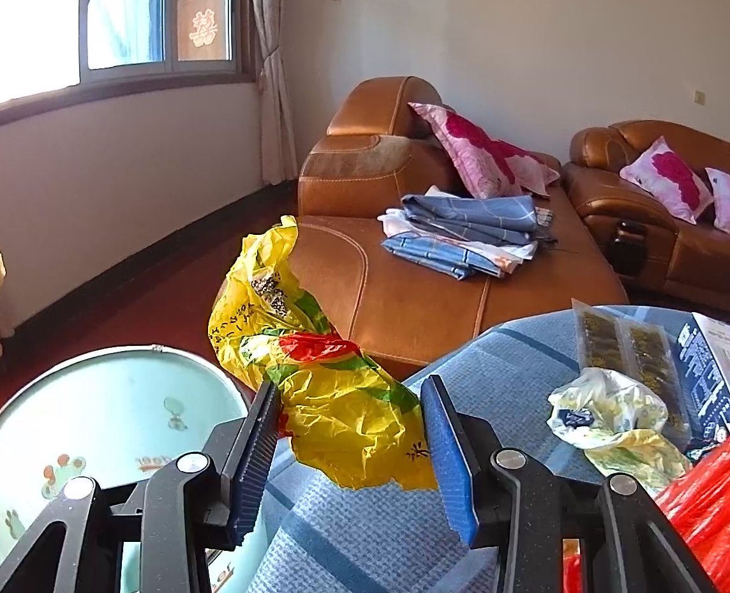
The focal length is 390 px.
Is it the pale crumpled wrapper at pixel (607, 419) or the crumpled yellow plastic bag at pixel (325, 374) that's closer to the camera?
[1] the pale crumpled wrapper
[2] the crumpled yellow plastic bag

2

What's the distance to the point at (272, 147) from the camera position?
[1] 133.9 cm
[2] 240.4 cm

2

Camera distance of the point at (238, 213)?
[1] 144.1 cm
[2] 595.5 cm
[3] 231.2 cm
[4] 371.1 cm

3

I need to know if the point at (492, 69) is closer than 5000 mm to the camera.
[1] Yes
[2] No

1

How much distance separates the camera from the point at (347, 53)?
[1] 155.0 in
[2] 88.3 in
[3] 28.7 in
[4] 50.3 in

2

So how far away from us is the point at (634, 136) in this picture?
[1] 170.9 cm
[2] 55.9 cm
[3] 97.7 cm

1

